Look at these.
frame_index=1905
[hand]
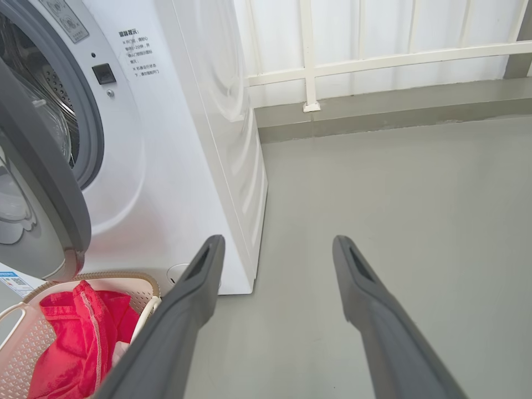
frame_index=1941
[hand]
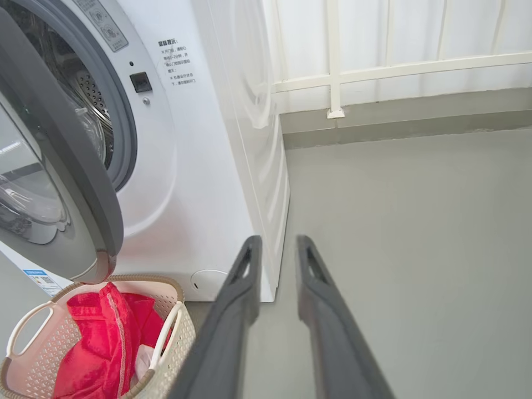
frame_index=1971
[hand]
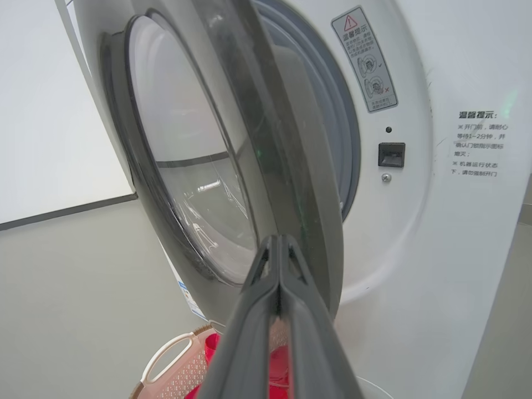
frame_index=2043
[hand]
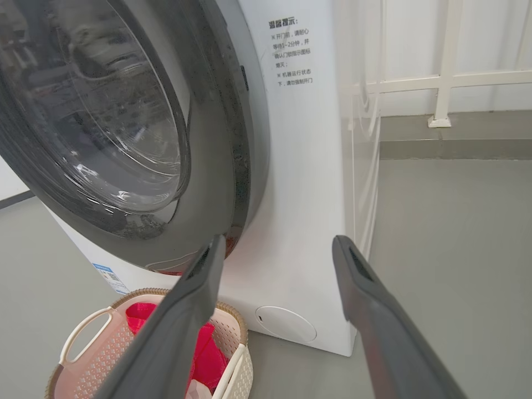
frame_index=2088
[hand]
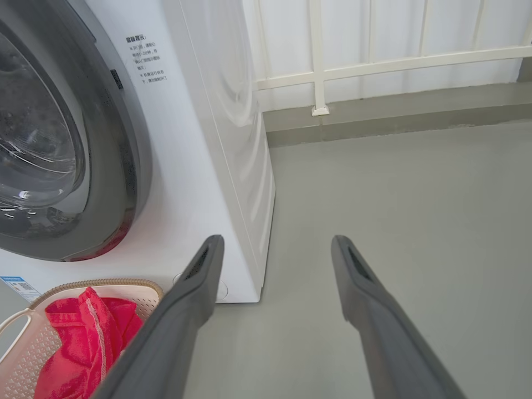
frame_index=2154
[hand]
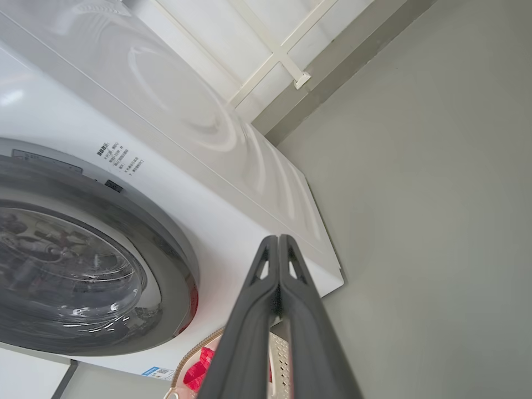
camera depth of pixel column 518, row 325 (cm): 34.0
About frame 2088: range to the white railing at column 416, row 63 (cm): 105.4
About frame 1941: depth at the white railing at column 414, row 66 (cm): 105.2
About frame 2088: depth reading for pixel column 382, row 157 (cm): 94.8
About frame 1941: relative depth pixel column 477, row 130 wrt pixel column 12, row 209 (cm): 54.8
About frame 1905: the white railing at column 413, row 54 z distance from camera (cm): 106.9
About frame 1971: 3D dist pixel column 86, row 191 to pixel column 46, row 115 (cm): 34.3
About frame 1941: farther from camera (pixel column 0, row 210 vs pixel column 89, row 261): pixel column 0, row 210
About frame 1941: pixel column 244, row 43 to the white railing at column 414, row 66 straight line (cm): 91.4
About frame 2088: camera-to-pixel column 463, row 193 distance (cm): 72.6
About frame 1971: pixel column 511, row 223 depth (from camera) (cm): 19.6
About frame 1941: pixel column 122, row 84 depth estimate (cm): 35.1
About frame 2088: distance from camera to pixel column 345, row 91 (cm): 123.4
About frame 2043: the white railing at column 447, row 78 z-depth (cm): 86.4
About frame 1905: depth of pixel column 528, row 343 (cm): 41.7
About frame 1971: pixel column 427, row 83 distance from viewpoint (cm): 19.2
